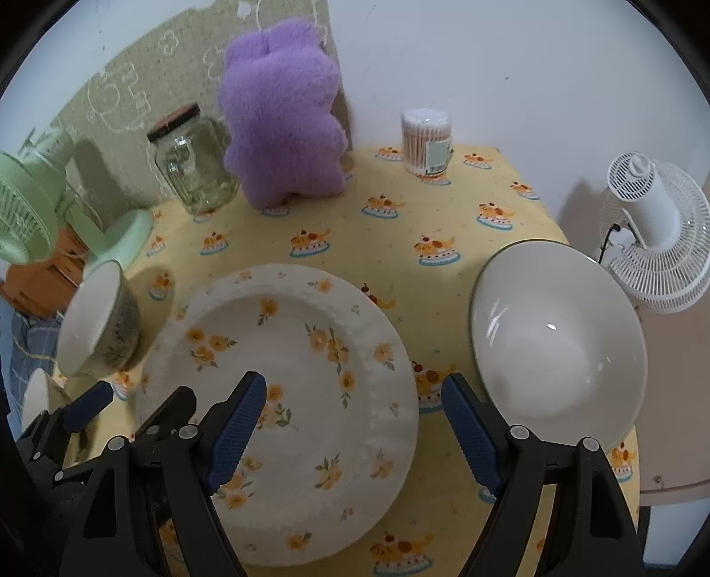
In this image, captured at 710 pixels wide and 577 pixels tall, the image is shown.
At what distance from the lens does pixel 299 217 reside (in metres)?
0.274

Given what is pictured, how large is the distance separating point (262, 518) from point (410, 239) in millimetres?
245

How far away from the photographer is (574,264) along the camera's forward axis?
130mm

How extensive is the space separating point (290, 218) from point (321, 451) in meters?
0.225

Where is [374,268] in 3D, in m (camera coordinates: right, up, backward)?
(0.018, 0.030, -0.227)

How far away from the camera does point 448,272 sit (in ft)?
0.705

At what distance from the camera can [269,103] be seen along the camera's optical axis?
0.199m

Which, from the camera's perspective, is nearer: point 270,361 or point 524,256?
point 524,256

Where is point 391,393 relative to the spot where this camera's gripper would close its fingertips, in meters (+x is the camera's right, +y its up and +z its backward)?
(0.020, -0.012, -0.013)

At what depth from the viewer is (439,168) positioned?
0.913 feet

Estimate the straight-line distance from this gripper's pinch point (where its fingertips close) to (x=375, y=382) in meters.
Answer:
0.023

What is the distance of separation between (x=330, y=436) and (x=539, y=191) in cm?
53.3

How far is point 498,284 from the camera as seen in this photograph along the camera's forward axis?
134 millimetres

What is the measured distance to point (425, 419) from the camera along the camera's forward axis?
0.161m

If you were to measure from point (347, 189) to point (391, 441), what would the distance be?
10.10 inches

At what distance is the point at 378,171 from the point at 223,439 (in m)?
0.314

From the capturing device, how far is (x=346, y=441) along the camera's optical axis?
145 mm

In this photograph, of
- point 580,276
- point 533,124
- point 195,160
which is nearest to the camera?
point 580,276

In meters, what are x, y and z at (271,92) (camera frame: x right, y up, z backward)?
(-0.077, 0.200, -0.194)

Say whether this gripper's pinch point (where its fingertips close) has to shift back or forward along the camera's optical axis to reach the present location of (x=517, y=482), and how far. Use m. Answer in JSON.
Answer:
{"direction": "back", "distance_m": 0.080}

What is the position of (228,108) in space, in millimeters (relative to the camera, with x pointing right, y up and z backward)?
(-132, 207, -212)

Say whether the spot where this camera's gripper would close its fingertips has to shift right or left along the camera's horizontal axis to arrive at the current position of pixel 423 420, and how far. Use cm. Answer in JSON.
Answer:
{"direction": "right", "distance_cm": 4.4}

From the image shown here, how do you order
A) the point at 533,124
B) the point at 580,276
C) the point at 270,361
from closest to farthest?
the point at 580,276 < the point at 270,361 < the point at 533,124

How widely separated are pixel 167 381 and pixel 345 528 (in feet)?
0.533

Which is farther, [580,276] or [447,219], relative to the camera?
[447,219]

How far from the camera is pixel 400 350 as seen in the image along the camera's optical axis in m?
0.154

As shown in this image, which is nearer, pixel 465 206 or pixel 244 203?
pixel 465 206
